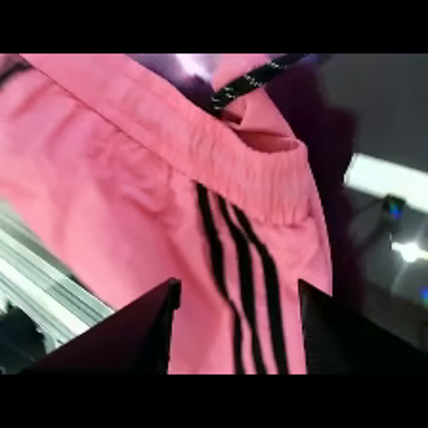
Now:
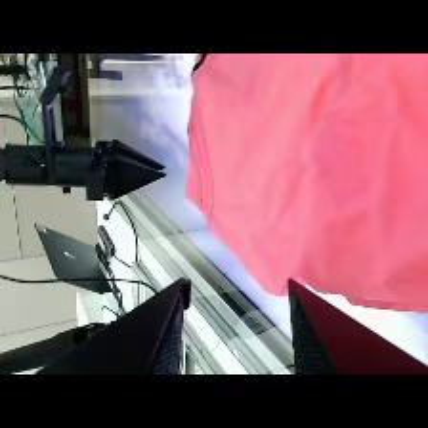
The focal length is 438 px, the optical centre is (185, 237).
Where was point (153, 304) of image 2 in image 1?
on the gripper
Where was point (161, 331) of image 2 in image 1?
on the gripper
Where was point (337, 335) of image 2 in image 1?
on the gripper
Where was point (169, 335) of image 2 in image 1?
on the gripper
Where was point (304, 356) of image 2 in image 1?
on the gripper
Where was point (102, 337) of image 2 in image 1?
on the gripper
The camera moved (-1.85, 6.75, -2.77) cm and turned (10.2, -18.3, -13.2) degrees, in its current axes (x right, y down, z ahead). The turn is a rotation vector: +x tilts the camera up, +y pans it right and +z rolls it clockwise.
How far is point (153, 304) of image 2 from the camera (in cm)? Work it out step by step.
Same point in image 1: it moves with the camera, so can't triangulate
Depth by eye ~ 14.0 cm
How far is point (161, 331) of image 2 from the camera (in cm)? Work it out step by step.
Same point in image 1: it moves with the camera, so can't triangulate
Depth by eye ~ 12.4 cm
